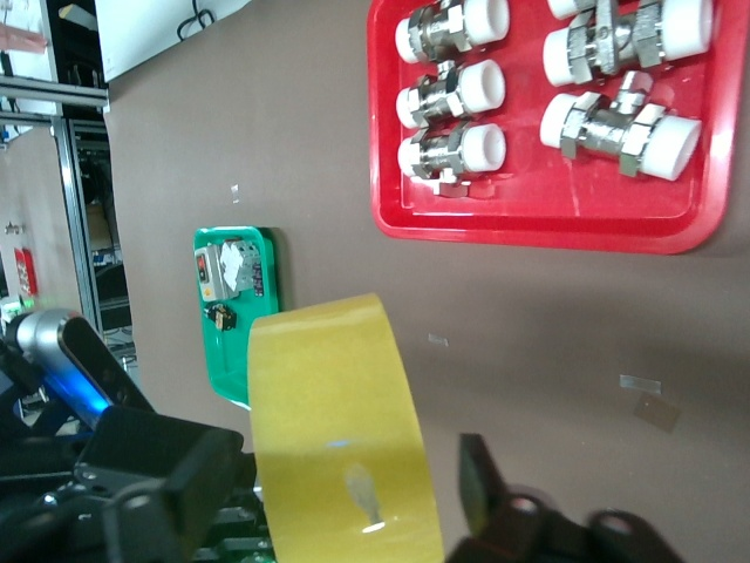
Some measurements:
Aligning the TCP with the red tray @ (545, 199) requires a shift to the right.
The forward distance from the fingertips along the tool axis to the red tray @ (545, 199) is 24.8 cm.
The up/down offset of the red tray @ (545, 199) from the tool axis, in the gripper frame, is 10.5 cm up.
